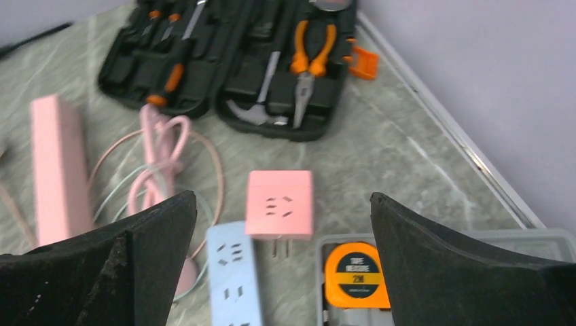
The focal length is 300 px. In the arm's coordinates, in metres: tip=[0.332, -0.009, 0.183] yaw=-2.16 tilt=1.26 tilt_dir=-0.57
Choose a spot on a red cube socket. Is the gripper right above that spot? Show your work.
Red cube socket: at (278, 196)
Where the gripper would land: (296, 233)
Offset right in the picture ≈ -0.016 m
Offset up in the picture ≈ 0.033 m
Picture right, in the arm's axes = (cos(yaw), sin(yaw)) = (cos(-2.16), sin(-2.16)) = (-0.556, -0.831)
Picture up, in the arm's axes = (-sin(yaw), cos(yaw)) = (0.831, -0.556)
Move = offset right × picture right + offset up × picture up = -0.016 × (-0.556, -0.831) + 0.033 × (0.831, -0.556) = (0.036, -0.005) m
New position = tip + move = (0.332, -0.009) + (0.036, -0.005) = (0.368, -0.014) m
Distance to move = √(0.036² + (-0.005)²) = 0.036 m
Lined up (within 0.02 m)? 0.036 ≥ 0.02, so no
